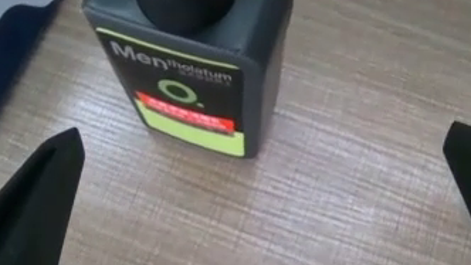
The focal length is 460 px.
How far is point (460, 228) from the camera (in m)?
0.208
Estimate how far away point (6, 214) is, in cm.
8.8
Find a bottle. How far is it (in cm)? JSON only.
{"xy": [187, 4], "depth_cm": 12.2}
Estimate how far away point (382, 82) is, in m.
0.231
